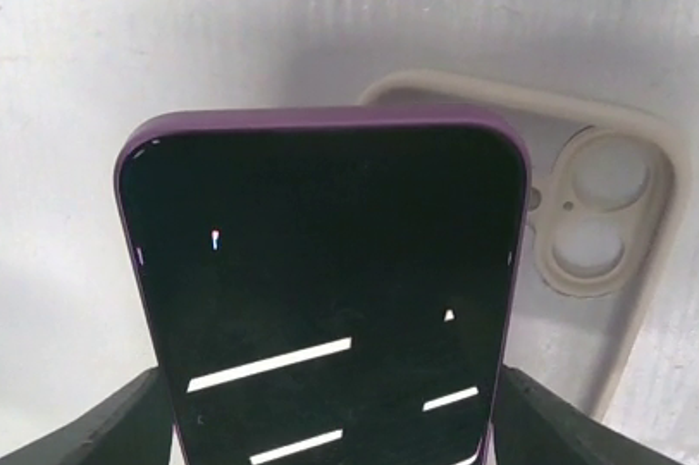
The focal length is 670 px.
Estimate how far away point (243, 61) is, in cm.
17.0
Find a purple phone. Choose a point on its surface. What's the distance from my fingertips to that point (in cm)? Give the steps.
Where the fingertips would meet: at (335, 383), depth ≈ 14.9 cm
Purple phone: at (326, 255), depth ≈ 12.3 cm
Forward = object depth − fingertip depth = 12.3 − 14.9 = -2.6 cm
Right of the fingertips ≈ -0.1 cm
Down from the fingertips ≈ -2.6 cm
Total distance = √(forward² + right² + down²) = √((-2.6)² + (-0.1)² + (-2.6)²) = 3.7 cm
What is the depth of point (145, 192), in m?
0.114
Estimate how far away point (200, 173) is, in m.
0.113
